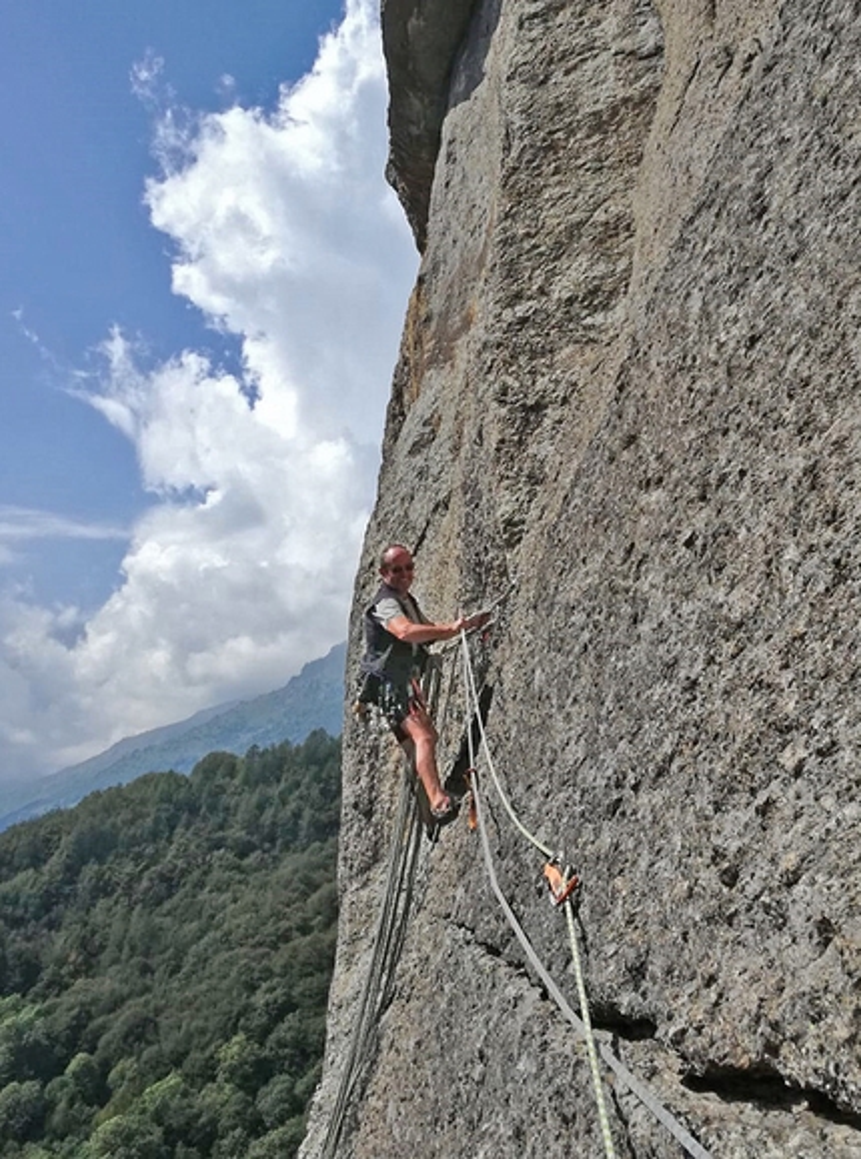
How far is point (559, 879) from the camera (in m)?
3.729
